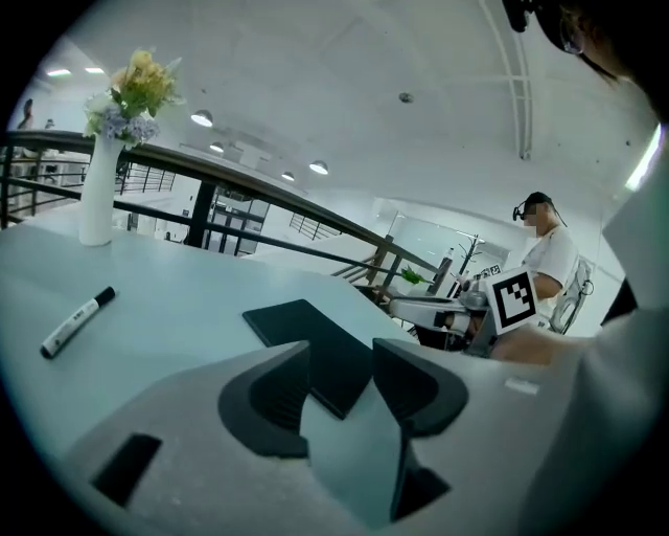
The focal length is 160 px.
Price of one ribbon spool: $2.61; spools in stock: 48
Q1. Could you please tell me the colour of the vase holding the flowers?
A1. White

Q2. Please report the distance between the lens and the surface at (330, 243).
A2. approx. 8.5 feet

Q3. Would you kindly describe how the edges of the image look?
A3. The corners are dark and rounded off, as with a wide fisheye lens.

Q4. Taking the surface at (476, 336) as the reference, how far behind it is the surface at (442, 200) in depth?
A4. approx. 8.0 feet

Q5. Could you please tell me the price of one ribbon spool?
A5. One ribbon spool costs $2.61.

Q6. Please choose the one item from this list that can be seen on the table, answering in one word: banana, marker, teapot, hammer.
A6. Marker

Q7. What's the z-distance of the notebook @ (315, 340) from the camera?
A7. approx. 0.9 feet

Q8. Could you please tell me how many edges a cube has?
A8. A cube has 12 edges.

